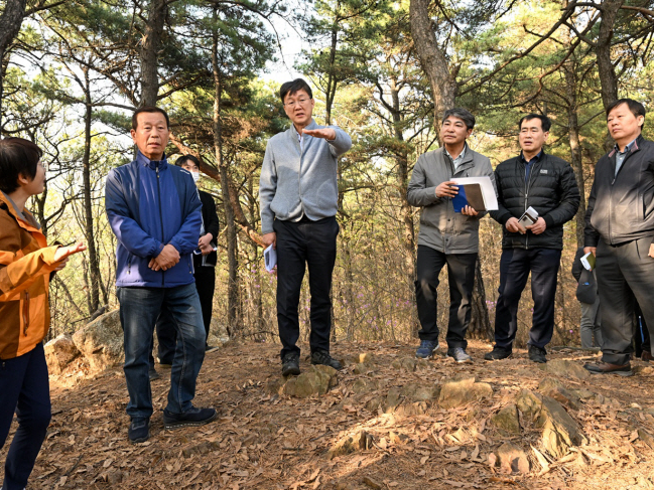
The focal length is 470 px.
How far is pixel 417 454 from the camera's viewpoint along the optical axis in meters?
2.83

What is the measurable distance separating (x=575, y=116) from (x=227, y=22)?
9.53 metres

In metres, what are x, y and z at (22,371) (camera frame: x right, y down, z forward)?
(-1.52, 0.63, 2.33)

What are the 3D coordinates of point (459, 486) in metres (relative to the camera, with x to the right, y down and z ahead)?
(0.70, 1.29, 2.53)

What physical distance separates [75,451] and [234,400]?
116 cm

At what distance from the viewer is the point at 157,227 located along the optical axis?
3.23m

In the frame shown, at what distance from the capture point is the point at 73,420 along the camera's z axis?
3779 mm

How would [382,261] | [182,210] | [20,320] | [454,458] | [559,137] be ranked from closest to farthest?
[20,320]
[454,458]
[182,210]
[382,261]
[559,137]

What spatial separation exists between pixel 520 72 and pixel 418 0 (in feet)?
26.5

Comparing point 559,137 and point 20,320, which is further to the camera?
point 559,137

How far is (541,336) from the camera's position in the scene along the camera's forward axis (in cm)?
453

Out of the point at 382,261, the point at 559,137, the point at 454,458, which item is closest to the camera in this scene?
the point at 454,458

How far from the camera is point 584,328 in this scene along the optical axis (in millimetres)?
7332

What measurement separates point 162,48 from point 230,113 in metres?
2.37

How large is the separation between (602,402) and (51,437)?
4.01m

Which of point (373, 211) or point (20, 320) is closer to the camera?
point (20, 320)

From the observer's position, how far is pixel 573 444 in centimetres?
287

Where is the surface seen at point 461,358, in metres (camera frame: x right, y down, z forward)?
(1.23, 1.05, 4.36)

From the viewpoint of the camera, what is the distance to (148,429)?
3.26 meters

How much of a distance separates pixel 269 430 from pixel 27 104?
12.0 meters

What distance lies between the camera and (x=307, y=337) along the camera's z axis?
917 centimetres

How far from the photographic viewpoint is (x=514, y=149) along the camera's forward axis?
64.2 feet

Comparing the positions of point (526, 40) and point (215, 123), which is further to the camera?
point (526, 40)
